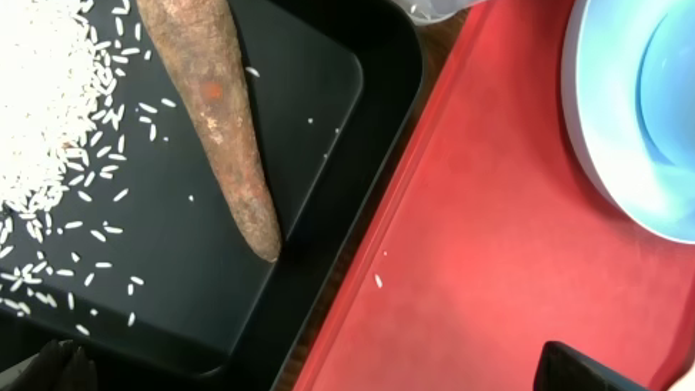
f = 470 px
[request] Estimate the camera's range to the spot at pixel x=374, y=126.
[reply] That's 0.193 m.
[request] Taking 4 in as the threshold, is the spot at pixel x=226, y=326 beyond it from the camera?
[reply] Yep.
